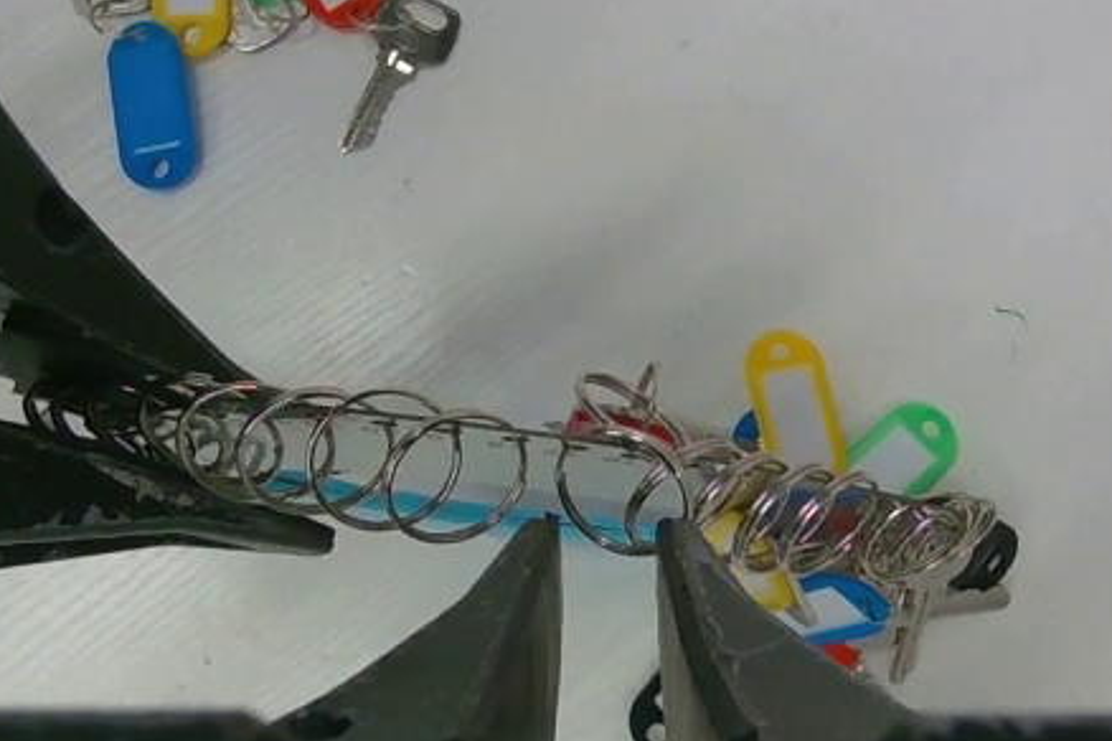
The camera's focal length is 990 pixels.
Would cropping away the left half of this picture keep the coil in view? No.
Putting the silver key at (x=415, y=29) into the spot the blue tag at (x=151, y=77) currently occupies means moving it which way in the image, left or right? Left.
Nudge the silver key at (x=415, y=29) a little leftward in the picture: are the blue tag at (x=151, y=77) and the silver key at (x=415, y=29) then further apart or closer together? Closer together.
